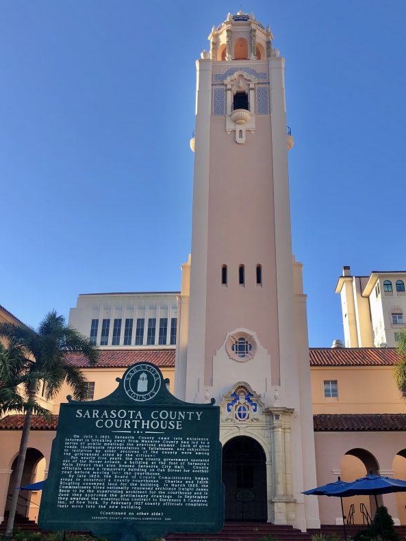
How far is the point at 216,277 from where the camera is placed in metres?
29.6

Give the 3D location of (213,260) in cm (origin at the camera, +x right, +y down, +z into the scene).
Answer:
(59, -51, 2997)

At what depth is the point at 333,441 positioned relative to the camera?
28906mm

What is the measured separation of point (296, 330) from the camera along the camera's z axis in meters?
28.7

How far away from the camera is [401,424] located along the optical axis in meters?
29.2

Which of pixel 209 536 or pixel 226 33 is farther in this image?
pixel 226 33

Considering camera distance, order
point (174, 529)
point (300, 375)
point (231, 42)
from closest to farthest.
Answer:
point (174, 529), point (300, 375), point (231, 42)

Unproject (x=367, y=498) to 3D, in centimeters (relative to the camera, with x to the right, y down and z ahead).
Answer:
(933, 1296, 3215)

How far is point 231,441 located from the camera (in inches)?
1060

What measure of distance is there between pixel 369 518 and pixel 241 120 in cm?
2214

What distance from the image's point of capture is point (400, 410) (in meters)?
35.9

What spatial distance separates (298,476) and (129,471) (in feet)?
65.2

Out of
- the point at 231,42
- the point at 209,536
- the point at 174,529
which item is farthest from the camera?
the point at 231,42

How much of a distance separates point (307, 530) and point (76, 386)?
12.5m

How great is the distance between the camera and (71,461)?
25.7ft

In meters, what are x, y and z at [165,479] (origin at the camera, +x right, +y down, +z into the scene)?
(-0.50, 2.78, 7.66)

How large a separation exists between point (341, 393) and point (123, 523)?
31.5 metres

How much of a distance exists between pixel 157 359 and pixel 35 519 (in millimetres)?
11786

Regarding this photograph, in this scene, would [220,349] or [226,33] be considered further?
[226,33]

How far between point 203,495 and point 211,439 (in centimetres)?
73

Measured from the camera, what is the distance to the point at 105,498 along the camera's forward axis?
7591 mm

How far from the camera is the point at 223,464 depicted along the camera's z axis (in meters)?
26.9

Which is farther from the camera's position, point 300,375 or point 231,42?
point 231,42
